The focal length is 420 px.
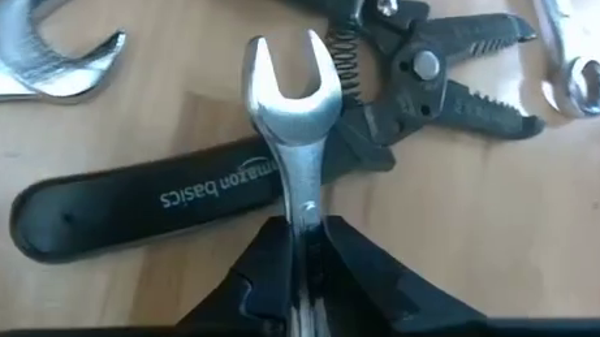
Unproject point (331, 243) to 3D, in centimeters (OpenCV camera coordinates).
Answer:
(0.6, 1.6, 8.8)

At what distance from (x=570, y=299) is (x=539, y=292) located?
13mm

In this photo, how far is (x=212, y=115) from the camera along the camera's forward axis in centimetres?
9.8

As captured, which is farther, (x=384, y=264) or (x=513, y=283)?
(x=513, y=283)

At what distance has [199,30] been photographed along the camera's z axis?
98 mm

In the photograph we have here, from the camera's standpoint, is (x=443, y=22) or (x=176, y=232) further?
(x=443, y=22)

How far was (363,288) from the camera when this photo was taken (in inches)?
2.73

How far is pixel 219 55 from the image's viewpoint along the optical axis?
0.327 feet

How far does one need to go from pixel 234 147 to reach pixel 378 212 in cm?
4.2

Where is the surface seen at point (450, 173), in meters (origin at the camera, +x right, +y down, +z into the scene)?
(0.043, 0.001, 0.122)

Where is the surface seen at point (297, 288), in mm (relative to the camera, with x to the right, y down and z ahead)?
(-1, 26, 94)

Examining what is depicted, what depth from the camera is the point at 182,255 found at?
93 millimetres

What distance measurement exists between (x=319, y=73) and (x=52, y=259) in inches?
2.79

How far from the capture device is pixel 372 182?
113 millimetres

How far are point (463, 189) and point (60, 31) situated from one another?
0.362ft

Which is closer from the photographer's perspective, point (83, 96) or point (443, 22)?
point (83, 96)

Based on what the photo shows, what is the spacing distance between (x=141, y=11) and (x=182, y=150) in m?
0.03

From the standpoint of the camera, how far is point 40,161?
8.4 centimetres

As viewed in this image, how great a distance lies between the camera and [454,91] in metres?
0.12

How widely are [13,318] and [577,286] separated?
0.507ft

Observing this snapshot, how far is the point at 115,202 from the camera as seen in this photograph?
0.08 m
